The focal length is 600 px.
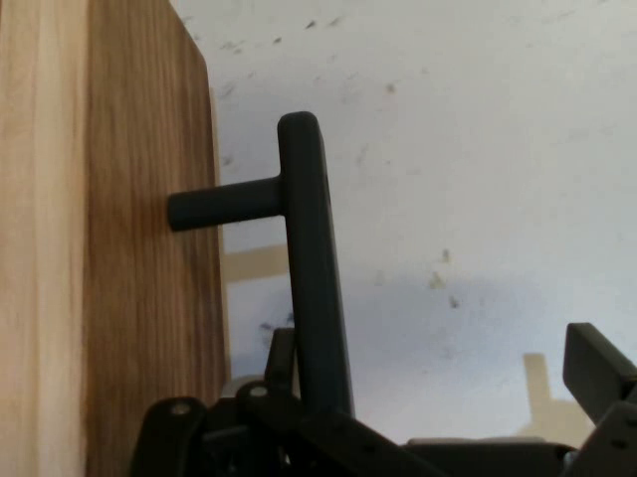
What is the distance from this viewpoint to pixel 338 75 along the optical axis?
28.9 centimetres

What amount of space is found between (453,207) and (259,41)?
13.1 centimetres

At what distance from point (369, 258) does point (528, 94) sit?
0.100 metres

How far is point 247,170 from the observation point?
0.932 ft

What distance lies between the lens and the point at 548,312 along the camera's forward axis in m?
0.237

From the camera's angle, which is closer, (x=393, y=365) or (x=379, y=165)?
(x=393, y=365)

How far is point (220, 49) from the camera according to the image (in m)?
0.308

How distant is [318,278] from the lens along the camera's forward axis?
6.94 inches

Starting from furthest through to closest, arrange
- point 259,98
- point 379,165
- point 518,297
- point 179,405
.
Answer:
point 259,98 > point 379,165 > point 518,297 > point 179,405

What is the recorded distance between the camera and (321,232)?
7.15 inches

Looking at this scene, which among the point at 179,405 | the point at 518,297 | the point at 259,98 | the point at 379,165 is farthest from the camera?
the point at 259,98

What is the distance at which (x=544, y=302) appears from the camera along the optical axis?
23.8 centimetres

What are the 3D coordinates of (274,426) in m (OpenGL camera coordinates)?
(-0.009, -0.037, -0.117)

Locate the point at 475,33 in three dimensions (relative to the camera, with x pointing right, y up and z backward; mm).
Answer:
(72, 95, -280)

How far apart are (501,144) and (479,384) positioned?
0.335 feet

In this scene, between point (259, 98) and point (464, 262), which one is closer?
point (464, 262)

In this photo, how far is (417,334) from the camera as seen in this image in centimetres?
24.5

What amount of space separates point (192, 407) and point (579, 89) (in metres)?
0.219

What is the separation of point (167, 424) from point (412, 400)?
142 millimetres

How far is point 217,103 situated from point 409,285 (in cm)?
13.2

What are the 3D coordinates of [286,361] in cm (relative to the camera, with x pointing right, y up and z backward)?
(-0.9, -3.3, -15.8)

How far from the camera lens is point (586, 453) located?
10.0 cm

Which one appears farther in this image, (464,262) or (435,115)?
(435,115)
